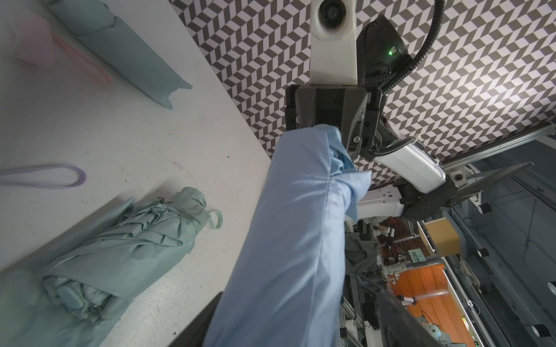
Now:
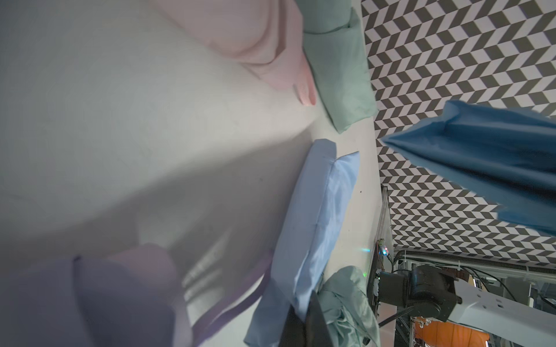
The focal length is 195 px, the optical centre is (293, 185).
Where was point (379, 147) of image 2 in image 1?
[259, 127]
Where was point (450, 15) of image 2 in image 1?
[252, 16]
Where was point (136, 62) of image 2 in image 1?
out of view
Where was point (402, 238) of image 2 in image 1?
hidden
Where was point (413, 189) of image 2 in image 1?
hidden
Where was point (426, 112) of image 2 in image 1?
[274, 88]
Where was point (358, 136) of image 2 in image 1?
[209, 114]
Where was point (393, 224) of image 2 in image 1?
hidden
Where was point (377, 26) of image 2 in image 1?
[210, 34]
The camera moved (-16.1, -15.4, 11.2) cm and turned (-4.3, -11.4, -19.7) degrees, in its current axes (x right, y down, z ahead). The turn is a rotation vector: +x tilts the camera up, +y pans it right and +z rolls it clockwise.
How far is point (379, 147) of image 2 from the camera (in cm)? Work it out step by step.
Match in image 1: (259, 127)
Lens distortion: small
Corrected for the turn = (259, 127) rotated by (4.3, 11.4, 19.7) degrees = (321, 110)
Parallax in x = 321 − 379 = -58 px
Pixels from centre = 321 − 293 = 28 px
Depth = (focal length × move right − pixels from centre × move ahead) ÷ parallax = (195 × (-16.1) − 28 × 11.2) ÷ (-58) = (-3139.5 − 313.6) ÷ (-58) = -3453.1 ÷ (-58) = 59.5 cm
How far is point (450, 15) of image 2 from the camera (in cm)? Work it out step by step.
Match in image 1: (252, 16)
Lens distortion: small, but non-square pixels can throw off triangulation
Depth ≈ 38.9 cm
